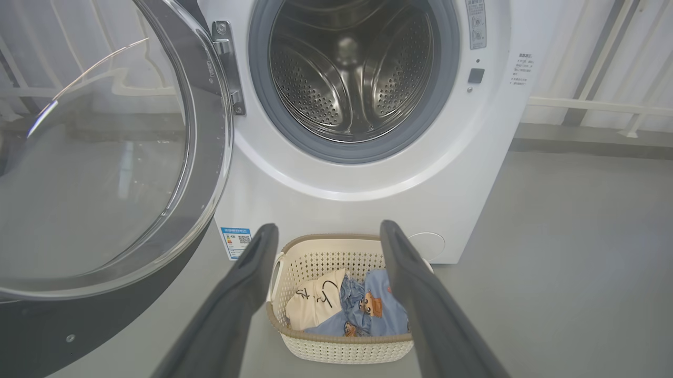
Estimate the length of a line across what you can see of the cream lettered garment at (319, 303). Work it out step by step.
Actual span ~ 8.4 cm
Opposite edges: (311, 280), (325, 320)
Span in pixels = sqrt((325 - 311)**2 + (320 - 280)**2) = 42 px
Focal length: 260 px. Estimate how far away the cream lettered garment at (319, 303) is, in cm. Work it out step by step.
Depth = focal length * actual span / span in pixels = 260 * 8.4 / 42 = 52.0 cm
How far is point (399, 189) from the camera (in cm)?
52.0
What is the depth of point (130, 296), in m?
0.288
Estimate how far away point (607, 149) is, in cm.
122.3
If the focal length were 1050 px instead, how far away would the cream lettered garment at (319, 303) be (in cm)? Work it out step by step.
Depth = focal length * actual span / span in pixels = 1050 * 8.4 / 42 = 210.0 cm
